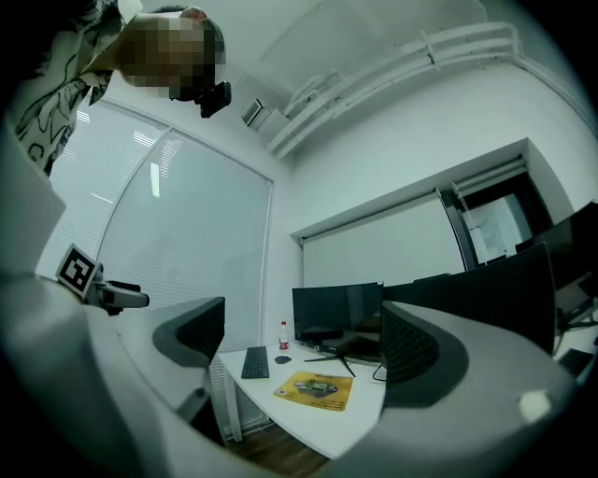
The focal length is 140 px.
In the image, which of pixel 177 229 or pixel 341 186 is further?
pixel 341 186

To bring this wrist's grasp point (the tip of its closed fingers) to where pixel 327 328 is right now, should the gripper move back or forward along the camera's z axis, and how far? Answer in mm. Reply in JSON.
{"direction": "forward", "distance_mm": 601}

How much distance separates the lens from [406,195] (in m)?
0.82

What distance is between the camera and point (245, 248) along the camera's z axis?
1.10 m

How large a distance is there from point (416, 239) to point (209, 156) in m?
1.76

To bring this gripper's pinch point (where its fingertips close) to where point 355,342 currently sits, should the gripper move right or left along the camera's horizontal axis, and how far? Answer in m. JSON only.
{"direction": "right", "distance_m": 0.291}

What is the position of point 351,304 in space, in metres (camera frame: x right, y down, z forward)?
(0.268, 0.345, 0.645)

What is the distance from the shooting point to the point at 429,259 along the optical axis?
676mm

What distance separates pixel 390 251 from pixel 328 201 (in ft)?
2.15

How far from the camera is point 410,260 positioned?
2.489 feet

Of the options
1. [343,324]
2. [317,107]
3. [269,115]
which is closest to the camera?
[343,324]

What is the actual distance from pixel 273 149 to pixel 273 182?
1.793 feet

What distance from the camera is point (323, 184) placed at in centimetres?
133.1

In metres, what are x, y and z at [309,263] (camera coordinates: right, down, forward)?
(0.110, 0.269, 1.364)

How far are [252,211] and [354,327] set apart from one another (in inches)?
46.04

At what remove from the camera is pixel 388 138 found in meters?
0.92

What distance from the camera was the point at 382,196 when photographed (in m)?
0.87

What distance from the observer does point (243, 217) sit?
116.7 centimetres

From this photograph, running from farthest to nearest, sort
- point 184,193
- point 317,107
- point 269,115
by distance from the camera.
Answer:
point 269,115 > point 317,107 > point 184,193

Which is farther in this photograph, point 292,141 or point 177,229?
point 292,141

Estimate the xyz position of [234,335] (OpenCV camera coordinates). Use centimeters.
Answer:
(-45.4, 70.2, 82.6)

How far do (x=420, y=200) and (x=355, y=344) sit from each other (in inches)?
39.08

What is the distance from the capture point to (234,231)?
1.08 meters

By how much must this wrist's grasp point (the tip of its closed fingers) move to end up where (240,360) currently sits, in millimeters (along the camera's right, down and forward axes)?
(-334, 682, 531)

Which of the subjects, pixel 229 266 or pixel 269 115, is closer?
pixel 229 266

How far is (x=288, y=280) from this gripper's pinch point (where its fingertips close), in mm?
1242

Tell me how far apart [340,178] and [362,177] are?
216 mm
